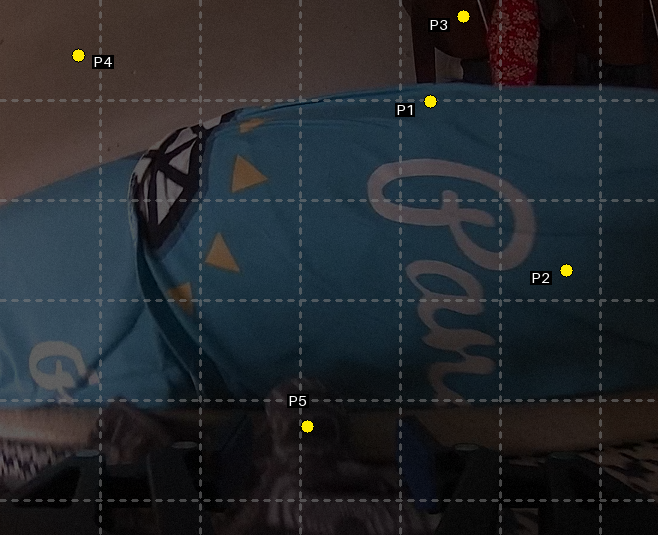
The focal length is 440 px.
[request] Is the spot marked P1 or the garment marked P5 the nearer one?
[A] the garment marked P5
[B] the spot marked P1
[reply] A
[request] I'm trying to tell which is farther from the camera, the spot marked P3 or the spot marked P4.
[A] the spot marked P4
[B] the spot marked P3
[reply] B
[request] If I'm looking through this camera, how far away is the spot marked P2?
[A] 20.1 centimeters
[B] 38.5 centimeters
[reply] A
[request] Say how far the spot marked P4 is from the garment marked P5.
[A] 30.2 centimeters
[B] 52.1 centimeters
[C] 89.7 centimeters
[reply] C
